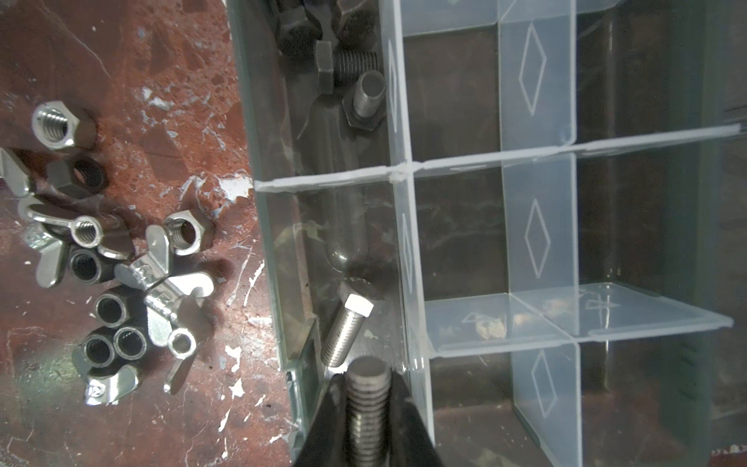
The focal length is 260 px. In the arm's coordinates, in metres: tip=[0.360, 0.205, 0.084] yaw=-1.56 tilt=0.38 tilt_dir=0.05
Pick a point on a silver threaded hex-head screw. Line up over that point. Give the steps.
Silver threaded hex-head screw: pixel (359, 294)
Where the gripper would land: (360, 385)
Gap right in the picture: about -0.002 m
Gap up in the picture: about 0.016 m
Picture right, in the arm's axes = (cos(yaw), sin(yaw)) = (cos(-1.56), sin(-1.56)) = (0.011, -1.000)
Picture up, in the arm's axes = (-sin(yaw), cos(yaw)) = (1.000, 0.011)
Move = gap right * picture right + gap up * picture up = -0.002 * (0.011, -1.000) + 0.016 * (1.000, 0.011) = (0.016, 0.002) m
Target = tip + move = (0.360, 0.205) + (0.016, 0.002) = (0.376, 0.207) m
Distance to move = sqrt(0.016^2 + 0.002^2) = 0.016 m
Lined up before moving (within 0.02 m)? 0.016 < 0.02, so yes
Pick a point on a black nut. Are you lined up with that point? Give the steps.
Black nut: pixel (76, 174)
Where the gripper would land: (360, 385)
Gap right in the picture: about -0.157 m
Gap up in the picture: about 0.078 m
Picture right, in the arm's axes = (cos(yaw), sin(yaw)) = (cos(-1.56), sin(-1.56)) = (0.011, -1.000)
Picture up, in the arm's axes = (-sin(yaw), cos(yaw)) = (1.000, 0.011)
Move = gap right * picture right + gap up * picture up = -0.157 * (0.011, -1.000) + 0.078 * (1.000, 0.011) = (0.076, 0.158) m
Target = tip + move = (0.360, 0.205) + (0.076, 0.158) = (0.436, 0.363) m
Distance to move = sqrt(0.076^2 + 0.158^2) = 0.175 m
Lined up (within 0.02 m)? 0.175 >= 0.02, so no
